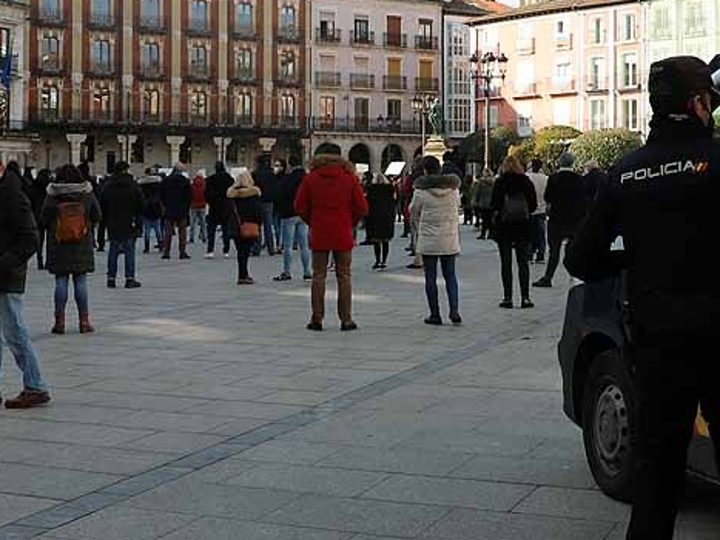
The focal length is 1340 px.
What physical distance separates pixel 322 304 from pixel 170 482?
662 cm

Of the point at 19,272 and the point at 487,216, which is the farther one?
the point at 487,216

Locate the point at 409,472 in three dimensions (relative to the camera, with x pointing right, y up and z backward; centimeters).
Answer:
(25, -101, -678)

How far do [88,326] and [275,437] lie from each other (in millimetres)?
5805

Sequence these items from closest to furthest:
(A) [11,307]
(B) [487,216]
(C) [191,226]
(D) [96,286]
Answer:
(A) [11,307], (D) [96,286], (B) [487,216], (C) [191,226]

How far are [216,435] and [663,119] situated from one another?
4.17 metres

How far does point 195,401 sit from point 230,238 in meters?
17.6

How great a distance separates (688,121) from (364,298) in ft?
40.5

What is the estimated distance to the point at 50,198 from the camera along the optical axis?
485 inches

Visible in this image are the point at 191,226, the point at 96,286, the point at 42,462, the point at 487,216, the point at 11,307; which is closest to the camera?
the point at 42,462

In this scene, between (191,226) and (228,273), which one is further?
(191,226)

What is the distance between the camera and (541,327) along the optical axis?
1307 cm

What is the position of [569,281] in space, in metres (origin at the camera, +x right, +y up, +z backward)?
(2.83, -0.15, -18.11)

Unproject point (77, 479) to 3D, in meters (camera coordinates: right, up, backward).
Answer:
(-1.40, -1.03, -6.71)

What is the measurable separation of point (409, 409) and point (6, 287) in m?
2.72

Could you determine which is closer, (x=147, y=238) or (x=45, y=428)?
(x=45, y=428)

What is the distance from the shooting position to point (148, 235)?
1051 inches

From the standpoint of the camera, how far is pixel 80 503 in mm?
6209

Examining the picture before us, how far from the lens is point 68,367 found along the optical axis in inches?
419

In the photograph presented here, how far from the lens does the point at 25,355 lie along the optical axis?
8.78 metres

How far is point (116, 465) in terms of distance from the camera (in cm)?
702

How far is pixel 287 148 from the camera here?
21045mm

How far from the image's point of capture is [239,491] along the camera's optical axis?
21.1ft
